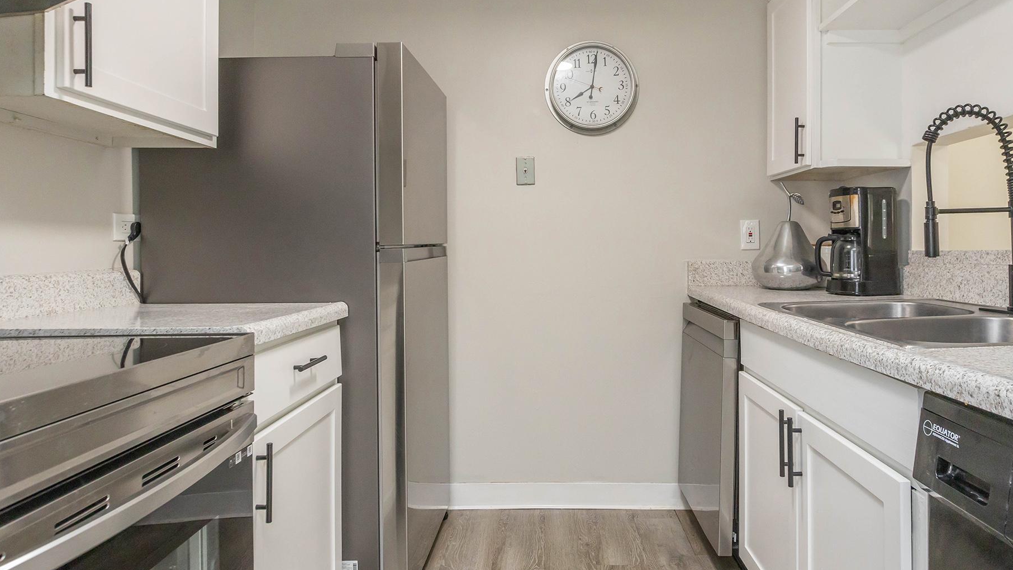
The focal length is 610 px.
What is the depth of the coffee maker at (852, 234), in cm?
203.1
